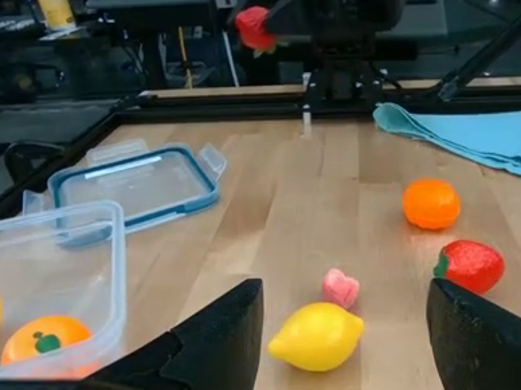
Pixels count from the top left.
> Suppose a depth-based mist overlay is applied to the picture. Which of the orange fruit seen at (431, 200) or the yellow fruit seen at (314, 342) would be hidden more by the mist?
the orange fruit
> In a depth map from this camera where larger values mean farther, would the yellow fruit seen at (314, 342) have a smaller value than the orange fruit seen at (431, 200)?
yes
> Suppose each object is pasted where the other one was. Is the yellow fruit seen at (314, 342) now to the right or left of the orange fruit seen at (431, 200)?
right
> To pass between the orange fruit seen at (431, 200) and the yellow fruit seen at (314, 342) without going around either, which side of the orange fruit seen at (431, 200) should the fingers skim past, left or right?
left
